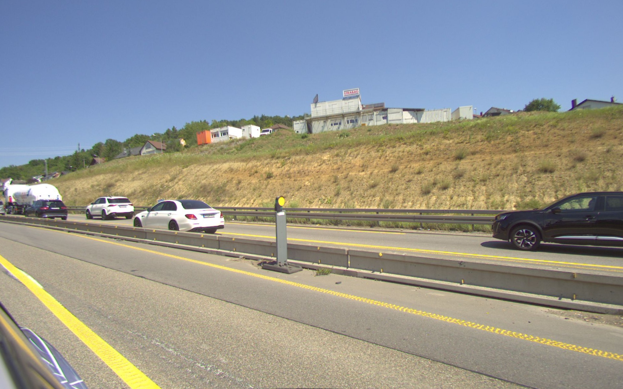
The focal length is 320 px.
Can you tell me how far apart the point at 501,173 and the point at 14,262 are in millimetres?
20526

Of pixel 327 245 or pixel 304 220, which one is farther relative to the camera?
pixel 304 220

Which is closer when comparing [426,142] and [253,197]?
[426,142]

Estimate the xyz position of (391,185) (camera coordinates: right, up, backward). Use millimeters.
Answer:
(5490, 485, -20893)

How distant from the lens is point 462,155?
20.3 metres

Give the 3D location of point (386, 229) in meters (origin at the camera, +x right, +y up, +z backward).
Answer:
(3.51, -1.56, -14.14)

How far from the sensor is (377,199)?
66.1 feet

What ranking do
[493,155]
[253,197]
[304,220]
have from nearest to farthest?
[304,220], [493,155], [253,197]

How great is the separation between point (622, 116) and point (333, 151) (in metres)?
18.8

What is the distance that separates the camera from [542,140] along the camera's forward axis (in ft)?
61.6

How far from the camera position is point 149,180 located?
4579 cm

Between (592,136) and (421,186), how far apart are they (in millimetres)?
9131

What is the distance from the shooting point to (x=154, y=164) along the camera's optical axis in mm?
52102

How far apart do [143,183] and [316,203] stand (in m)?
33.1

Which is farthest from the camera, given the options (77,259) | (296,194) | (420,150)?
(296,194)

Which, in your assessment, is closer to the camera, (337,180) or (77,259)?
(77,259)

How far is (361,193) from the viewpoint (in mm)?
21582

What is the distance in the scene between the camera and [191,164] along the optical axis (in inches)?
1760

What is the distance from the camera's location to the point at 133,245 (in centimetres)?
1108

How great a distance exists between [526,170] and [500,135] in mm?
4645

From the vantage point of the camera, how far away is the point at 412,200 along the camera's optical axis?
61.4 feet

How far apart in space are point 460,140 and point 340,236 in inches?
564

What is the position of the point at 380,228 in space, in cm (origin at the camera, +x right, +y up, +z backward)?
(336, -154, -1473)
